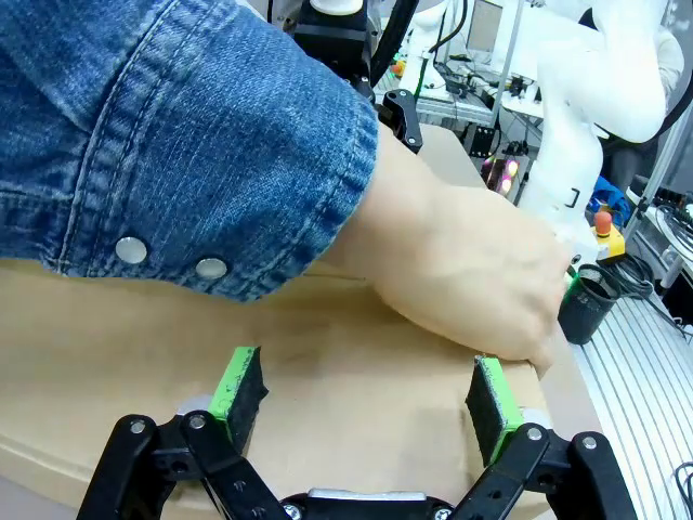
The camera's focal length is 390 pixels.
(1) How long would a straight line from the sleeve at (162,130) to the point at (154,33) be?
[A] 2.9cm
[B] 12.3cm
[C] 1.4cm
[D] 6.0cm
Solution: [A] 2.9cm
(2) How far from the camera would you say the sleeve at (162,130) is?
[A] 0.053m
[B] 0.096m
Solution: [B] 0.096m
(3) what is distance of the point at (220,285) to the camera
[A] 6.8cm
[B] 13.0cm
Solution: [B] 13.0cm
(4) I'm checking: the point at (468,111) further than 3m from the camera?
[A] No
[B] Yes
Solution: [A] No
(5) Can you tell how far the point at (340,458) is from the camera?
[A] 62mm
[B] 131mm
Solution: [B] 131mm
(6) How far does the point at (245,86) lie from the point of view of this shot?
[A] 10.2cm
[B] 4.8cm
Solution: [A] 10.2cm
